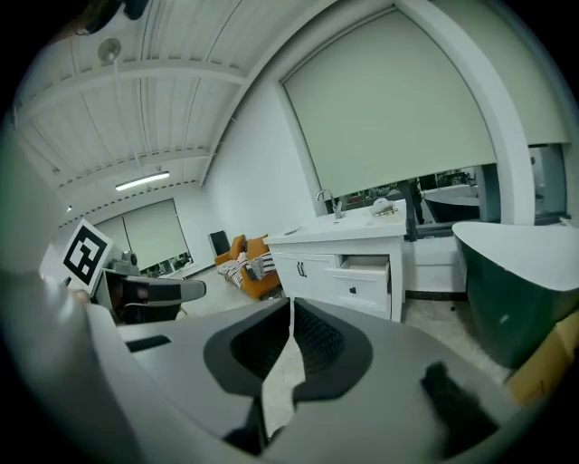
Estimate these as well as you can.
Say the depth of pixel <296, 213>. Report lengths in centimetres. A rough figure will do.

152 cm

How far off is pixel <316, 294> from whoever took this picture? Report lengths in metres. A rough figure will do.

0.97 m

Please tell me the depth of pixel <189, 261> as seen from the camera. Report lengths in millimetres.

3553 mm

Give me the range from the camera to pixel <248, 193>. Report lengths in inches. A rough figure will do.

83 in

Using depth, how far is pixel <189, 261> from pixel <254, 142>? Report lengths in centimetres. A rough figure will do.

387 cm

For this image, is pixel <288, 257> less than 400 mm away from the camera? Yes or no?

no

